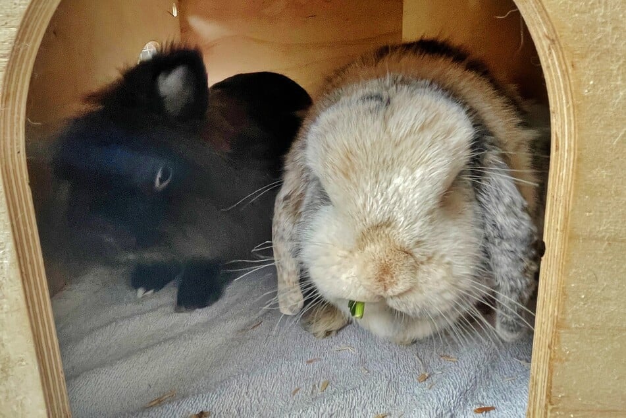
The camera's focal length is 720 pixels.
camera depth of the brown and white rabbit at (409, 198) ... 404 millimetres
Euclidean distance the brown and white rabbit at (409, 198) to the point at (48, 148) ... 218 millimetres
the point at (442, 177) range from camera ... 411 millimetres
